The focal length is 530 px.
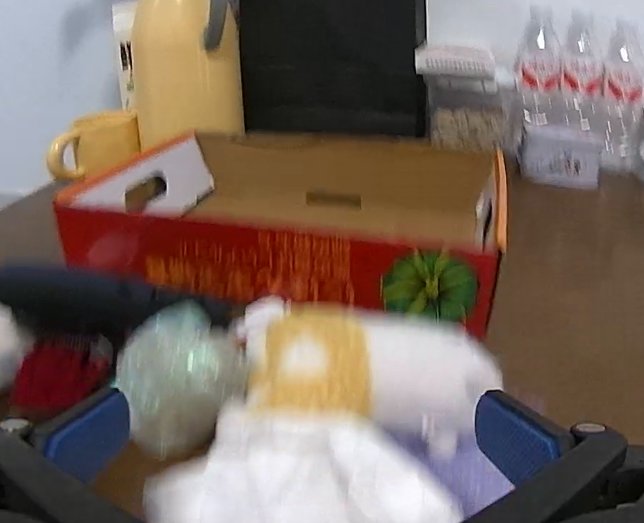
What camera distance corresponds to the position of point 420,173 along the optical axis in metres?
0.514

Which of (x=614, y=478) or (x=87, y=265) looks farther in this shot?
(x=87, y=265)

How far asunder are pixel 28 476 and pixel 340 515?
0.136m

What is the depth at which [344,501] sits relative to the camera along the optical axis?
0.587 ft

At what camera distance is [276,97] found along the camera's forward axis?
2.384 feet

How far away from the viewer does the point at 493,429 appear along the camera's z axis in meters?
0.120

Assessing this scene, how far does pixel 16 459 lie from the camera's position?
7.1cm

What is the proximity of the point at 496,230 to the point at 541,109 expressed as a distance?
0.450m

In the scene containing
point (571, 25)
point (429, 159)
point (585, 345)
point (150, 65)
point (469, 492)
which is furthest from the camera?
point (571, 25)

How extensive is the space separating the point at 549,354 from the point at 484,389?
0.118m

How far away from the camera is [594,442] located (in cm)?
8.0

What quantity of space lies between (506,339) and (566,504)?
283mm

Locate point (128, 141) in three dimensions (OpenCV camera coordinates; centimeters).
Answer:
(-25.3, -15.9, 65.7)

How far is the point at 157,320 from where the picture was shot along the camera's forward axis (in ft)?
0.814

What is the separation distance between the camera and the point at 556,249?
1.495ft

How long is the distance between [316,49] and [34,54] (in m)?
0.667

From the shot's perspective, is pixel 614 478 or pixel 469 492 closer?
pixel 614 478

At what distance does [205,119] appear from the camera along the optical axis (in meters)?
0.627

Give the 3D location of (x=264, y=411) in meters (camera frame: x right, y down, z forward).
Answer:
(-0.023, 0.059, 0.205)

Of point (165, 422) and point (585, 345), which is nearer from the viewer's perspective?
point (165, 422)

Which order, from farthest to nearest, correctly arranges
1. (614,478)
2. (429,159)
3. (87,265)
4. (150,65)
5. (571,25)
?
(571,25) → (150,65) → (429,159) → (87,265) → (614,478)

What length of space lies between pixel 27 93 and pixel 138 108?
55.6 cm

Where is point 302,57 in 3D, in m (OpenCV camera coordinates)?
(-0.025, -0.279, 0.693)
